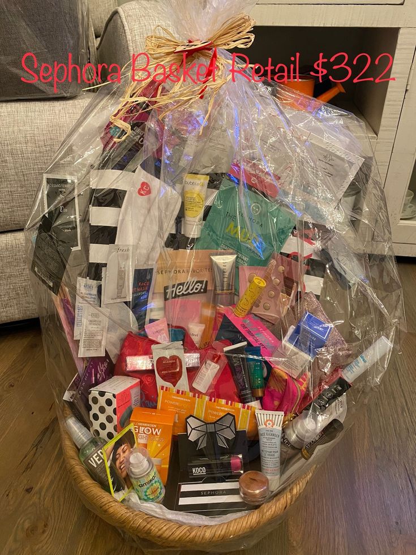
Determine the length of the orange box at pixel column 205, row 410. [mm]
163

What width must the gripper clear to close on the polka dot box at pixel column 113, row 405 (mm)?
77

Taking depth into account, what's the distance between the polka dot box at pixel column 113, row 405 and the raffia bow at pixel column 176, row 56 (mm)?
583

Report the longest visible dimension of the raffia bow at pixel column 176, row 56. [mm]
291

